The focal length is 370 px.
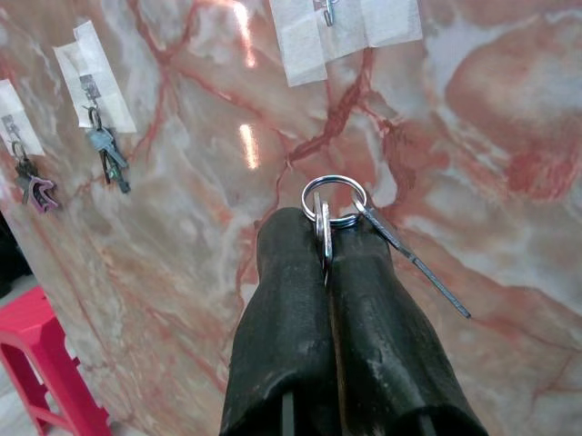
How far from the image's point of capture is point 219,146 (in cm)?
33.0

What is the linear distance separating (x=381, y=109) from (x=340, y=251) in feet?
0.614

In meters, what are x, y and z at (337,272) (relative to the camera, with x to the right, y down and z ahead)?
(0.009, 0.011, 0.075)

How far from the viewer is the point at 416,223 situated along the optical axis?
0.266 m

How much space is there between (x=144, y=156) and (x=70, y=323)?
0.494 m

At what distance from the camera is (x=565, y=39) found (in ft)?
0.610

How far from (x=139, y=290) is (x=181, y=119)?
0.280m

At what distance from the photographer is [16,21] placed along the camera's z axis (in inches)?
15.78

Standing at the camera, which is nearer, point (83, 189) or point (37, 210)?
point (83, 189)

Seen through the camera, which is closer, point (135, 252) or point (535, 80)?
point (535, 80)

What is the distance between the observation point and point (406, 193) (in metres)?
0.260

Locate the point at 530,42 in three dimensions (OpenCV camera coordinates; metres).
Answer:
(0.125, -0.092, 0.193)

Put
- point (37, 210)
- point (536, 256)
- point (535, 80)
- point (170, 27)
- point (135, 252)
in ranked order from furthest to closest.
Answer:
point (37, 210), point (135, 252), point (170, 27), point (536, 256), point (535, 80)

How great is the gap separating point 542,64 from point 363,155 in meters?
0.114

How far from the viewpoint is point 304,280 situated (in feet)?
0.226

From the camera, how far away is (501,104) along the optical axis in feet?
0.690

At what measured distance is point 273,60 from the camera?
0.884 feet

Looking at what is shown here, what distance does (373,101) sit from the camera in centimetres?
24.5

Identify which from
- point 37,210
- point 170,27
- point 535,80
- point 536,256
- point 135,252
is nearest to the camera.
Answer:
point 535,80

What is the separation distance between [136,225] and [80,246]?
0.164m

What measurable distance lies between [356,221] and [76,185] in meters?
0.492

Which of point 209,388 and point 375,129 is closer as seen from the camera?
point 375,129

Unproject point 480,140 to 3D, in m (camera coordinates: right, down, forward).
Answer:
(0.114, -0.047, 0.223)
